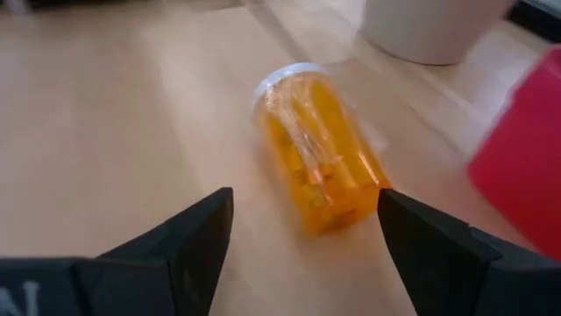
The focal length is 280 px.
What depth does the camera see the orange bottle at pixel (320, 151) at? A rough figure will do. Roughly 12cm.
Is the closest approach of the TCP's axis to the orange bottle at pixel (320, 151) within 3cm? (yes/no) yes
